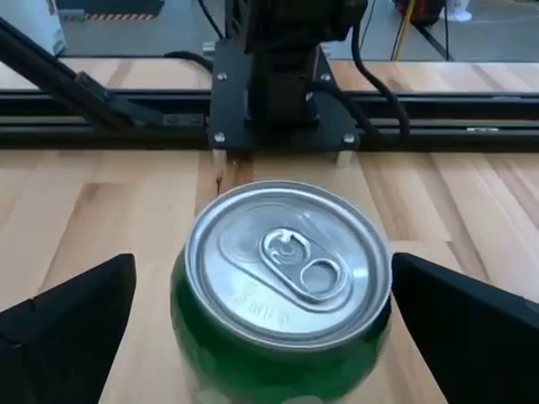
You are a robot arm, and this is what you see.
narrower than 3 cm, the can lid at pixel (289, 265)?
Nope.

